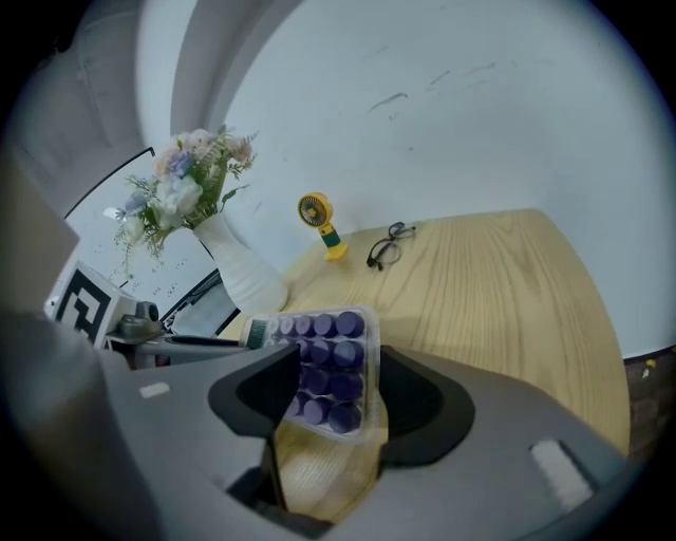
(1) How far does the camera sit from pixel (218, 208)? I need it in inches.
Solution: 8.6
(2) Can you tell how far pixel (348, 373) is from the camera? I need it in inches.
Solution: 3.5
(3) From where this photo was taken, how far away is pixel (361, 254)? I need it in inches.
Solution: 12.4
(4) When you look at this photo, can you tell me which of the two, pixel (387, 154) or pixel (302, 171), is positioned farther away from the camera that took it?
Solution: pixel (302, 171)
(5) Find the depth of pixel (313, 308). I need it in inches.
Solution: 9.6
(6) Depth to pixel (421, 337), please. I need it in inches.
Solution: 5.2
